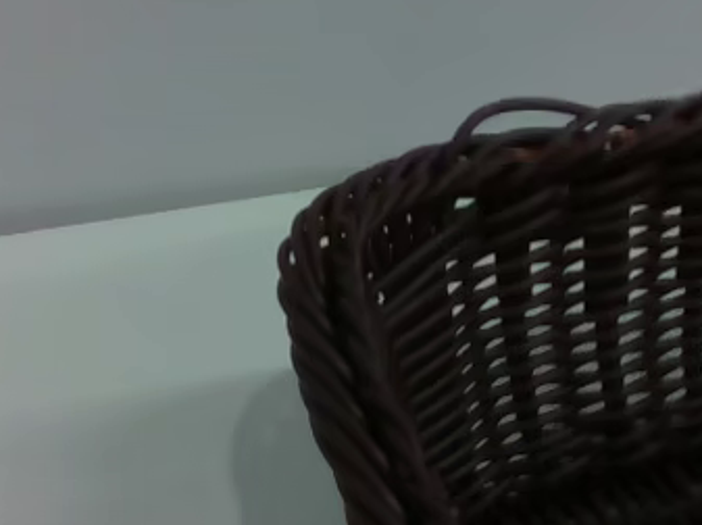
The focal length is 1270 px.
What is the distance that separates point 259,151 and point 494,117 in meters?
0.09

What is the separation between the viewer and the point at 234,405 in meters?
0.36

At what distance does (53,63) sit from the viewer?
396 mm

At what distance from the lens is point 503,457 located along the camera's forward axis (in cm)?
33.7

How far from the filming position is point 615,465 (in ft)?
1.14

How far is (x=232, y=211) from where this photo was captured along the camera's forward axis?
444 mm

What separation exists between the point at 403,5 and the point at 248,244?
0.311 feet

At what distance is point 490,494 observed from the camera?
337 millimetres

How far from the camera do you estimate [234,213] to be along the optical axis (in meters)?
0.44

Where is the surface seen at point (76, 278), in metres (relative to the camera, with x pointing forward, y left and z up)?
(0.407, 0.089, -0.005)

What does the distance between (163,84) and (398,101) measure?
0.09m

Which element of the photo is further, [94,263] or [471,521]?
[94,263]

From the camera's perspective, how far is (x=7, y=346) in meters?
0.38

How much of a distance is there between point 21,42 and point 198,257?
0.09m

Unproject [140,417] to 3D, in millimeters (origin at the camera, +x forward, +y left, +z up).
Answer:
(358, 60, -44)

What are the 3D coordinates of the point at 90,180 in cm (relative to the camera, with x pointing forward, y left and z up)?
(42.9, 8.9, 2.8)

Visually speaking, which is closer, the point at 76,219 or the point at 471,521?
the point at 471,521

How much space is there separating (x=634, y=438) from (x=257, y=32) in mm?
174

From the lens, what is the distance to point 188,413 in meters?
0.36

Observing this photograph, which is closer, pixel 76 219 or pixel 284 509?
pixel 284 509

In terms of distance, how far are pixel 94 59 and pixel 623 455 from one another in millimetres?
200
